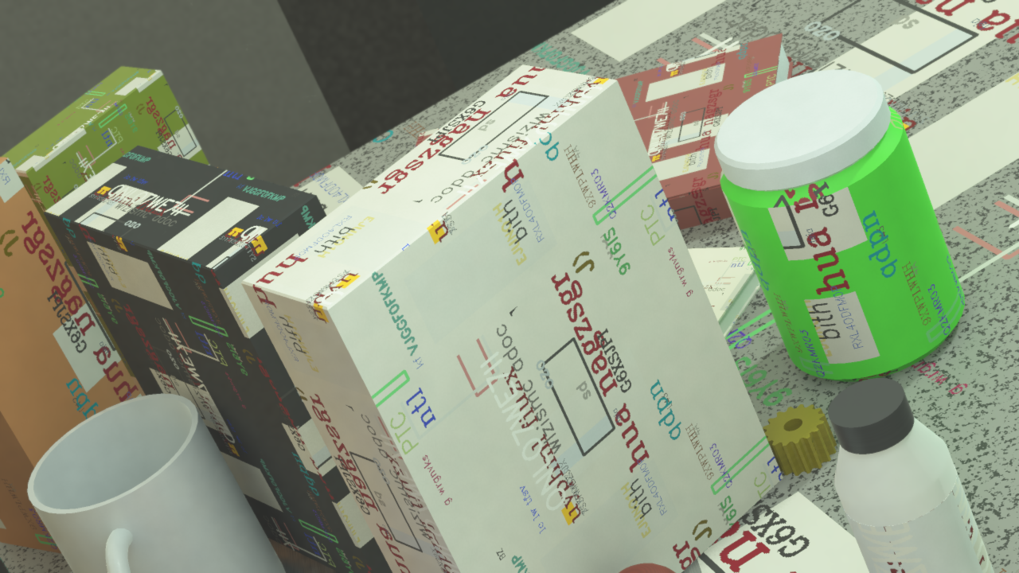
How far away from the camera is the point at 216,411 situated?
1187 mm

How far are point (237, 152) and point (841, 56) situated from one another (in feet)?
7.54

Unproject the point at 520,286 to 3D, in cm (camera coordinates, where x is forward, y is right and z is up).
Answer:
(101.0, 0.4, 0.0)

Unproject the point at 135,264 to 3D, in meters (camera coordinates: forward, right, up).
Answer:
(1.147, -0.169, 0.010)

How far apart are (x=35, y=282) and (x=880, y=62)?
48.3 cm

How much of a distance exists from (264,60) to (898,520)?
3032 millimetres

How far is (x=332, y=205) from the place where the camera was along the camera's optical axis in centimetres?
153.0

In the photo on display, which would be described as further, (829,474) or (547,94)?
(829,474)

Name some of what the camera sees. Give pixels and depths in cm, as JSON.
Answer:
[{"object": "jar", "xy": [838, 226], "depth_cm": 111.2}, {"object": "box", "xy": [520, 347], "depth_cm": 101.5}]

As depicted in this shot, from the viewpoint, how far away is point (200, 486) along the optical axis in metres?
1.15

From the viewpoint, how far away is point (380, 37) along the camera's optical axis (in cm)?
273.5

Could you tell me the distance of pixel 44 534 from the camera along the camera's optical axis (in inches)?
51.42

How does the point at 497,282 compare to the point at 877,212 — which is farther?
the point at 877,212

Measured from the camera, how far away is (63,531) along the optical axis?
1.15m

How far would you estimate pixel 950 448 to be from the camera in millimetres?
1094

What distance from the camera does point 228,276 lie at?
42.63 inches

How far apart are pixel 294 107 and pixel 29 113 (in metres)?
0.61

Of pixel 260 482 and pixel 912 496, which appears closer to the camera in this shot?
pixel 912 496
